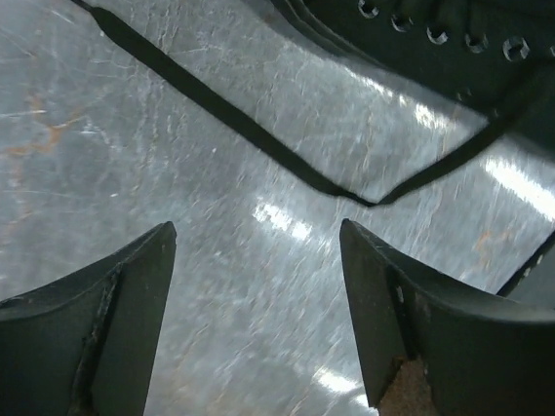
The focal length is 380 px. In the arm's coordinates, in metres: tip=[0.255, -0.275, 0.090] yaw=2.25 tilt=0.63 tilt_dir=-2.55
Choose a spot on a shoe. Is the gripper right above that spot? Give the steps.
Shoe: at (468, 21)
Going straight down, the gripper lands at: (249, 182)
Gap right in the image ≈ 0.092 m
Gap up in the image ≈ 0.082 m
Image right, in the arm's axes = (cos(yaw), sin(yaw)) = (cos(2.25), sin(2.25)) = (-0.628, 0.778)
Image up, in the arm's axes = (-sin(yaw), cos(yaw)) = (-0.778, -0.628)
Move = gap right × image right + gap up × image up = 0.092 × (-0.628, 0.778) + 0.082 × (-0.778, -0.628) = (-0.122, 0.020) m
New position = tip + move = (0.255, -0.275) + (-0.122, 0.020) = (0.133, -0.255) m
Distance to move = √((-0.122)² + 0.020²) = 0.124 m
Lined up (within 0.02 m)? 0.124 ≥ 0.02, so no
